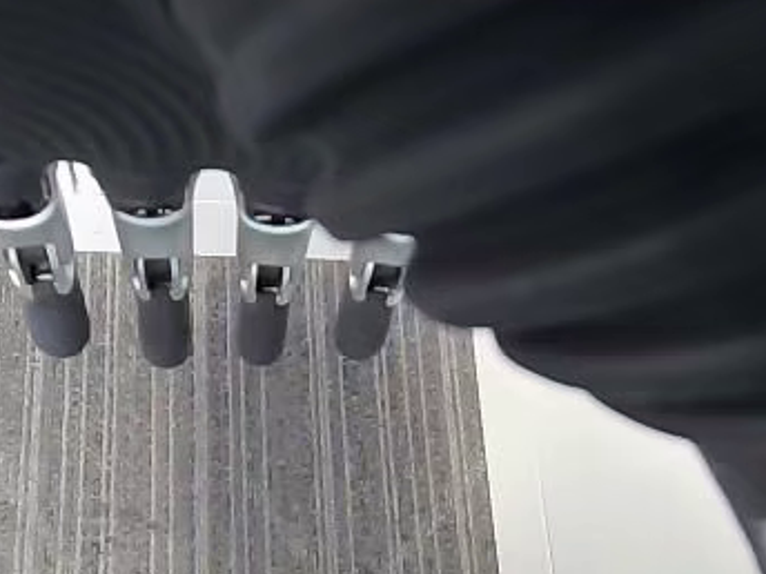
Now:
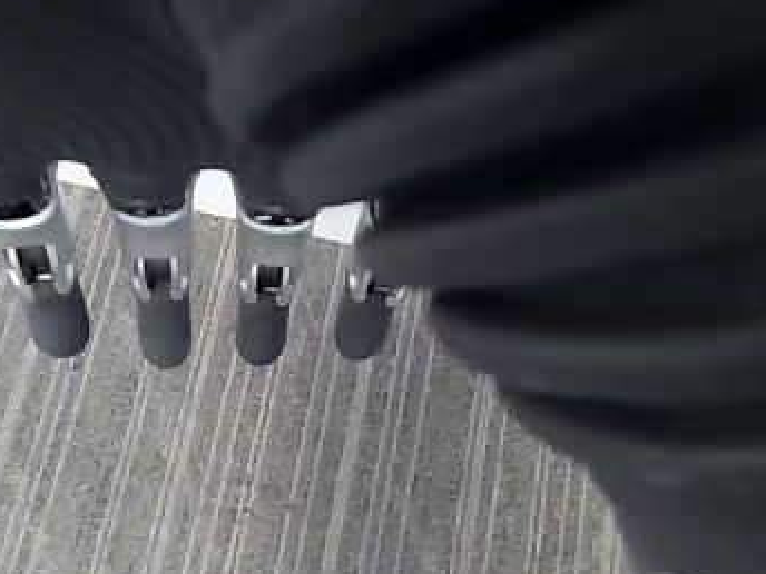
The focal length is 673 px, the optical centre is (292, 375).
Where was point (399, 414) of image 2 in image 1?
[243, 412]
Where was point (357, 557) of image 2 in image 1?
[228, 560]
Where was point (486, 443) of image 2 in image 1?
[330, 422]
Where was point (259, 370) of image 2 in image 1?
[96, 397]
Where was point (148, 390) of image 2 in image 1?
out of view
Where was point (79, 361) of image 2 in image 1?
out of view
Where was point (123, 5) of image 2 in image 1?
on the gripper
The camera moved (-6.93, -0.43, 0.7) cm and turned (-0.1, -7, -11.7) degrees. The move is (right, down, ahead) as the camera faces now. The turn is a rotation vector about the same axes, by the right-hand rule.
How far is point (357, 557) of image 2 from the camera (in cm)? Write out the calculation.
Match in image 1: (228, 560)
Lens distortion: small
With the camera's turn undone = (228, 560) rotated by (0.1, 7, 11.7) degrees = (274, 549)
Parallax in x = 274 - 357 = -83 px
Pixels from centre = 274 - 292 = -18 px
Depth = (focal length × move right - pixels from centre × move ahead) / parallax = (673 × (-6.93) - (-18) × 0.7) / (-83) = (-4663.89 - (-12.6)) / (-83) = -4651.29 / (-83) = 56.0 cm
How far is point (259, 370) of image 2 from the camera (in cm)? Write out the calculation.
Match in image 1: (96, 397)
Lens distortion: small
With the camera's turn undone = (96, 397) rotated by (0.1, 7, 11.7) degrees = (182, 364)
Parallax in x = 182 - 259 = -77 px
Pixels from centre = 182 - 292 = -110 px
Depth = (focal length × move right - pixels from centre × move ahead) / parallax = (673 × (-6.93) - (-110) × 0.7) / (-77) = (-4663.89 - (-77)) / (-77) = -4586.89 / (-77) = 59.6 cm
